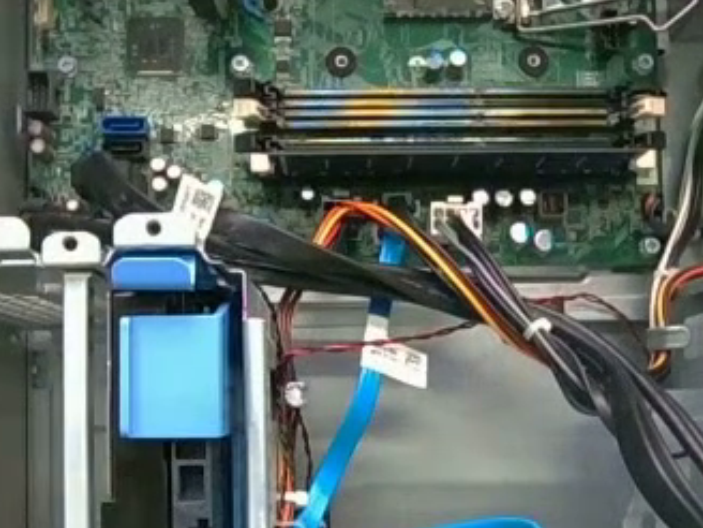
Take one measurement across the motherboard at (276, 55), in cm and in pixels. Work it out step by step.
True size ≈ 24.1 cm
Endpoints: (33, 55), (656, 55)
Size in pixels = 656 - 33 = 623 px
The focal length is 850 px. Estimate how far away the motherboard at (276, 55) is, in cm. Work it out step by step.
Distance = focal length × true size / size in pixels = 850 × 24.1 / 623 = 32.9 cm
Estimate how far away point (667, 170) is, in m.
0.337
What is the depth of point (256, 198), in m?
0.325
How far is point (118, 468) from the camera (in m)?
0.185
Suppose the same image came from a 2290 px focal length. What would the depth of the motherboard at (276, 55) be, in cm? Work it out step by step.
Distance = focal length × true size / size in pixels = 2290 × 24.1 / 623 = 88.6 cm
